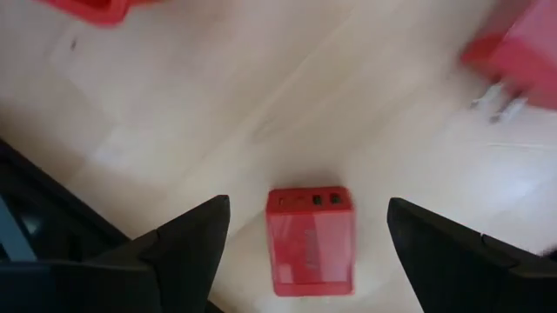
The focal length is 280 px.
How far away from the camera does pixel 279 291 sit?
0.507 feet

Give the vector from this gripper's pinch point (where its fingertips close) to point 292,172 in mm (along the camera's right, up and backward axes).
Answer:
(-3, 12, -53)

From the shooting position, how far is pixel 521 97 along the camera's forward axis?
0.464 ft

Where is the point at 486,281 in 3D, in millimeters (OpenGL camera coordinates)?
(45, -27, -61)

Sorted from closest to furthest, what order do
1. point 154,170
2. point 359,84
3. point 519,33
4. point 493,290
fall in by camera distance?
point 493,290
point 519,33
point 359,84
point 154,170

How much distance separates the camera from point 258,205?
17.1cm

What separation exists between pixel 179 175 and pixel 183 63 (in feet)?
0.207

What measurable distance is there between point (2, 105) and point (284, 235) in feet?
0.555

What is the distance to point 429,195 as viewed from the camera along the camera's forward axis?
0.166 metres

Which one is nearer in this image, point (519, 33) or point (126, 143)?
point (519, 33)

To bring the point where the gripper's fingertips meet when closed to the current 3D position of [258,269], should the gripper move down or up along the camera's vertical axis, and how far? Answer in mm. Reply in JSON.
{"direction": "down", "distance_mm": 54}

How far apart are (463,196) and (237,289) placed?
0.158 meters

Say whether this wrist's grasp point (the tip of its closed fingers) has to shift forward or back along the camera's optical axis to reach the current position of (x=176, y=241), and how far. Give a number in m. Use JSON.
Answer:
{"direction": "back", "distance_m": 0.042}

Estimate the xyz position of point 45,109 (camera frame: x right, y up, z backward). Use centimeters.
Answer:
(-13.0, 2.7, -15.4)

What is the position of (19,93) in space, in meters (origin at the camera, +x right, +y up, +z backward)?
(-0.141, 0.036, -0.151)

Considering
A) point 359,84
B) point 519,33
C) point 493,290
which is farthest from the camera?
point 359,84

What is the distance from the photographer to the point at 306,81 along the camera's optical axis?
0.475 feet

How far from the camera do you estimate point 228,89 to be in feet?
0.484

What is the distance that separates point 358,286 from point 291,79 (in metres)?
0.145

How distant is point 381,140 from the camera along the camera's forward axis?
0.155 m

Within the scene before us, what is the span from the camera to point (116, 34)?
13.9 centimetres

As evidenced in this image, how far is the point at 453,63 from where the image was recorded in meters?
0.140

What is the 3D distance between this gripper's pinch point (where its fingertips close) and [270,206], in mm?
43

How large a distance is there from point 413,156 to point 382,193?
0.090 feet

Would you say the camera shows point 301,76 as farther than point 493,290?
Yes

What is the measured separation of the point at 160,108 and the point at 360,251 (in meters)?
0.149

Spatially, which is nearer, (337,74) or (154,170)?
(337,74)
